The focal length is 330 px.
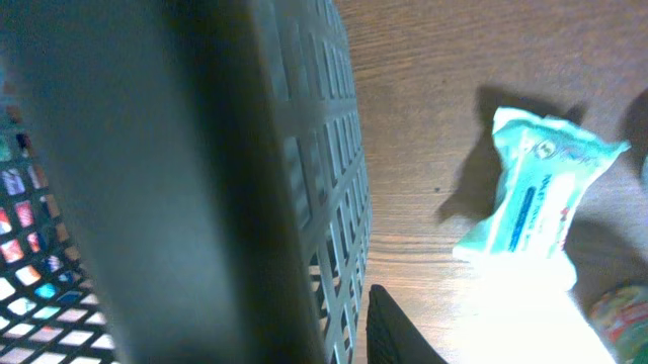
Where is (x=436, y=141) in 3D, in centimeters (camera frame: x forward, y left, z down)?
(27.8, -9.8, -3.4)

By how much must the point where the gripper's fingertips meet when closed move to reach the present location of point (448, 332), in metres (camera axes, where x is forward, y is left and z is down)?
(0.227, -0.126, 0.115)

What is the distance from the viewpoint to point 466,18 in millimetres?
249

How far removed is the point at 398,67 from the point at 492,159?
10.9cm

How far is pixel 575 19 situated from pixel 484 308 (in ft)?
0.810

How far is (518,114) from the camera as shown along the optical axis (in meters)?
0.237

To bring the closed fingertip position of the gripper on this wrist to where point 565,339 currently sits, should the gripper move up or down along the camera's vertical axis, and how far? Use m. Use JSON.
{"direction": "down", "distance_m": 0.106}

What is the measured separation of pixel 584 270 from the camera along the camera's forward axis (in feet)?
0.888

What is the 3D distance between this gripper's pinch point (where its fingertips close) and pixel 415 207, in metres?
0.222

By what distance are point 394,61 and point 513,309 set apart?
0.810 ft

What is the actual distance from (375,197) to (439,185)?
0.193ft

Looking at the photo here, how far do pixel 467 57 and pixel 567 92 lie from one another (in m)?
0.077

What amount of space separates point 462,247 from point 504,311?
93mm

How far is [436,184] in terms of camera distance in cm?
28.8

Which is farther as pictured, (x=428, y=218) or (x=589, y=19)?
(x=428, y=218)

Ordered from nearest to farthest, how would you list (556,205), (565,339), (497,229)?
(556,205) < (497,229) < (565,339)

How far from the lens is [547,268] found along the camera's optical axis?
0.763 ft

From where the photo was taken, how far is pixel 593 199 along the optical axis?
0.837 feet

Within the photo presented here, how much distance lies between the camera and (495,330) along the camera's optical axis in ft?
1.008

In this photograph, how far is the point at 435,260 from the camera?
0.307m

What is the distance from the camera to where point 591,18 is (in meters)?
0.227

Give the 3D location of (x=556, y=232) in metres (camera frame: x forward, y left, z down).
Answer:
(0.222, -0.160, 0.035)

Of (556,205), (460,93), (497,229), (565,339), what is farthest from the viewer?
(565,339)

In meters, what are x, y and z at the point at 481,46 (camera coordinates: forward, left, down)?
(0.251, -0.123, -0.104)

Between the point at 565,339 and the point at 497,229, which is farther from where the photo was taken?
the point at 565,339

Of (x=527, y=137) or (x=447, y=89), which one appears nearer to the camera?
(x=527, y=137)
